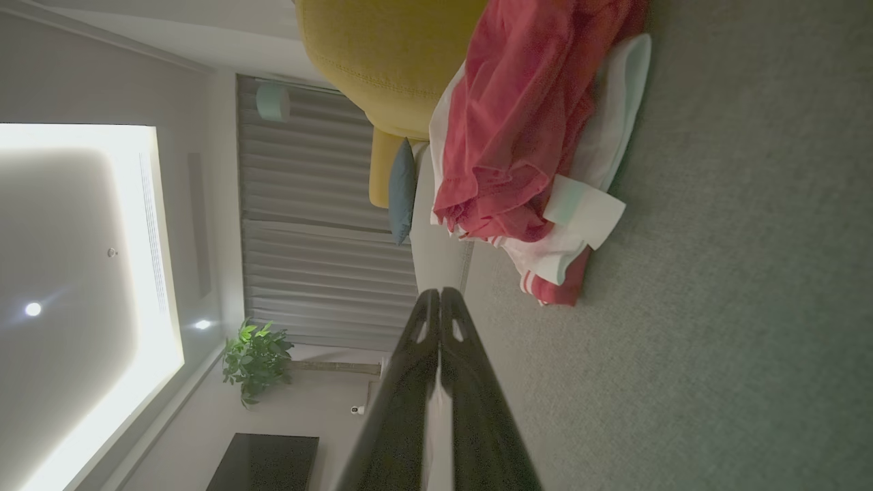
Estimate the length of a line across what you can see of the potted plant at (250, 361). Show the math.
Physical span ≈ 70.6 cm
Opposite edges: (224, 379), (285, 340)
Span in the image = √((285 − 224)² + (379 − 340)²) = 72 px
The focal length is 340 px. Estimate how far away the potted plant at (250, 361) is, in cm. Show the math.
Depth = focal length × physical span ÷ span in the image = 340 × 70.6 ÷ 72 = 333.4 cm
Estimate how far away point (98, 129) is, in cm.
201.7
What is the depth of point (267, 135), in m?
3.50
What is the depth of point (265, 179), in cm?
365.2
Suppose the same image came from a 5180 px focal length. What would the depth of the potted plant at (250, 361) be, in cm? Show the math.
Depth = focal length × physical span ÷ span in the image = 5180 × 70.6 ÷ 72 = 5079.3 cm
